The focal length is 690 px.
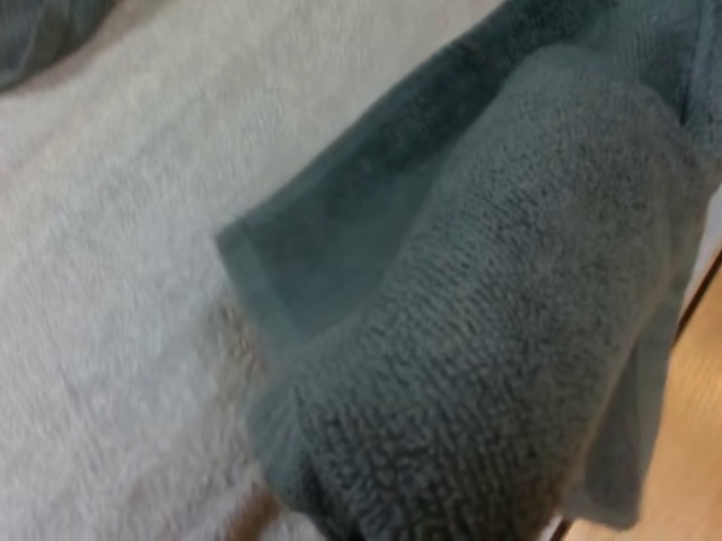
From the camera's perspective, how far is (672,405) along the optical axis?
415mm

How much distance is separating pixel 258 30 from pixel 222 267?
0.535ft

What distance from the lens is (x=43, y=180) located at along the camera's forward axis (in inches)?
15.64

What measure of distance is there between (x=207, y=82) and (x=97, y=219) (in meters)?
0.109

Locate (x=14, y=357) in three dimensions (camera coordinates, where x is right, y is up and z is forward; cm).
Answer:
(-19.2, -4.0, 36.6)

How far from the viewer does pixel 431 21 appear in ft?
1.530

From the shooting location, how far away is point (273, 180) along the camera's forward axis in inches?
16.37

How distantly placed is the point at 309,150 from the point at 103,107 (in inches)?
4.94

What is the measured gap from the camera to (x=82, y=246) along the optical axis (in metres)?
0.389

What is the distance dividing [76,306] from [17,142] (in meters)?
0.107

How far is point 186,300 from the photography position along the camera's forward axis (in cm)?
38.8

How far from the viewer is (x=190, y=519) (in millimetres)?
355

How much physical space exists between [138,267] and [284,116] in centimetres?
12.9

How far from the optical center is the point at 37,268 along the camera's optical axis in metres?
0.382

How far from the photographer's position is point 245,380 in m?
0.379

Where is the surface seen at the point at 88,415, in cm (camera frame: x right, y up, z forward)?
(-15.1, -7.0, 36.3)

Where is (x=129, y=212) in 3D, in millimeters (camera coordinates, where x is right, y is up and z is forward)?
(-143, 40, 399)

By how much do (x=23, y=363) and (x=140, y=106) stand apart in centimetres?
16.5
